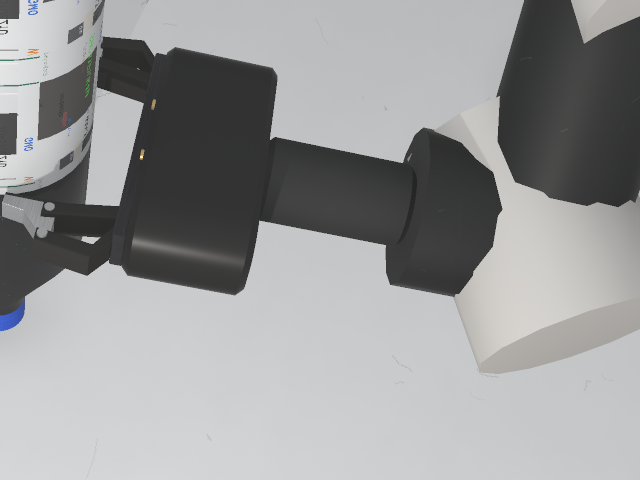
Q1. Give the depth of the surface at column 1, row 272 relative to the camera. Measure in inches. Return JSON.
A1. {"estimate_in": 21.6}

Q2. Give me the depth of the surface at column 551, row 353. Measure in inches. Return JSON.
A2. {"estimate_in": 22.4}

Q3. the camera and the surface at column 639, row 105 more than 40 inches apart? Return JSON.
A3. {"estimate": false}

